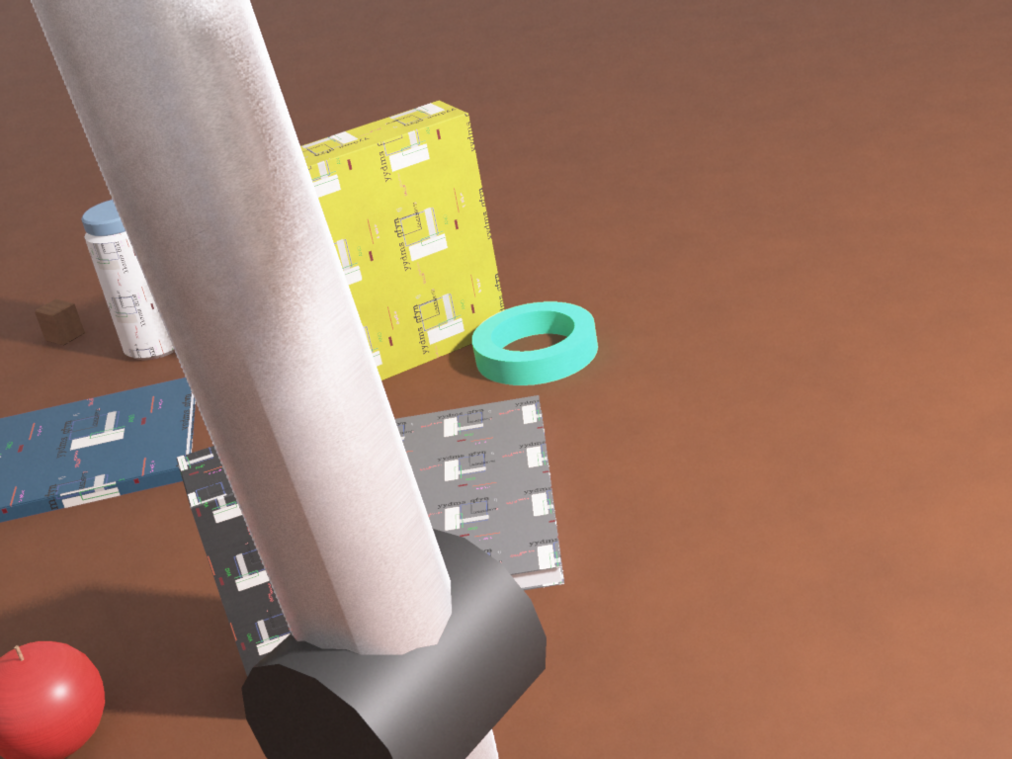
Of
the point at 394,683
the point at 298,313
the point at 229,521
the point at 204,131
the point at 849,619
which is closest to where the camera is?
the point at 204,131

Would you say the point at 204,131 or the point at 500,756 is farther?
the point at 500,756

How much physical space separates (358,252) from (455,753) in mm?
635

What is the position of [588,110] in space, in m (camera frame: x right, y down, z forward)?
(0.108, -0.353, 1.796)

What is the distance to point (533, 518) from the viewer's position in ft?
3.248

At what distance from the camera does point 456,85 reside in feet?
6.517

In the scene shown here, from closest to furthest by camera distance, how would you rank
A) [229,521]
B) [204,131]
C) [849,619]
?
[204,131] → [229,521] → [849,619]

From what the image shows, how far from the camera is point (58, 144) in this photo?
205.5 centimetres

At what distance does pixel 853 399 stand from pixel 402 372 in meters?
0.405

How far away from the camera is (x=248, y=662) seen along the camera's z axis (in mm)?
851

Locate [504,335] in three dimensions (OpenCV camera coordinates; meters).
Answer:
(-0.001, -0.040, 1.258)

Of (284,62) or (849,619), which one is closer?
(849,619)

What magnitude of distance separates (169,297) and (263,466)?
0.080m

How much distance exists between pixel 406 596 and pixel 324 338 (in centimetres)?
12.6

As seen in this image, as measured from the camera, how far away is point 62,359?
139.4 centimetres

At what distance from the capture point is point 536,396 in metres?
1.141

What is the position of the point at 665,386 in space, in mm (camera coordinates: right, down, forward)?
(134, 6, 1151)

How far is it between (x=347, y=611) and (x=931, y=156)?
1.085m

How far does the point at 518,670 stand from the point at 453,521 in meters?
0.358

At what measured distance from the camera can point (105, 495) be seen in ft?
3.742

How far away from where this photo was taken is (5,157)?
204.3 centimetres

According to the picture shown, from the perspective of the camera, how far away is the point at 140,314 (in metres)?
1.329

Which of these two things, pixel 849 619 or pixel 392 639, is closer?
pixel 392 639
